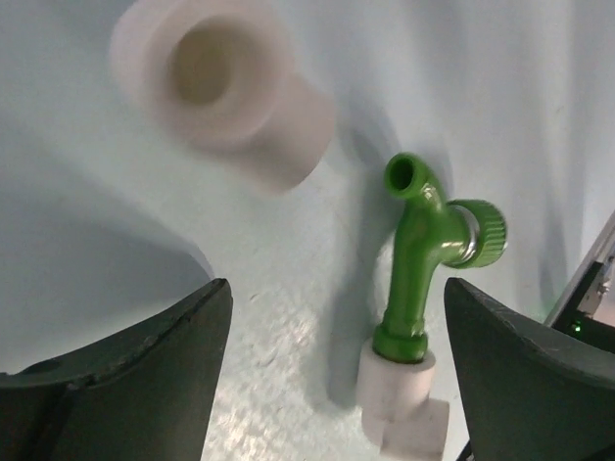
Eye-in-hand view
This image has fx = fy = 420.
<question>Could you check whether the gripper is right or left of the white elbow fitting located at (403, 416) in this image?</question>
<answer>left</answer>
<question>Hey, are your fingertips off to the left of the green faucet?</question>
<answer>yes</answer>
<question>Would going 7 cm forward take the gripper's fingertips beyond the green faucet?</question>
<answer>yes</answer>
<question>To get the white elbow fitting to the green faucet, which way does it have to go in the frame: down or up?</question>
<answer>up</answer>
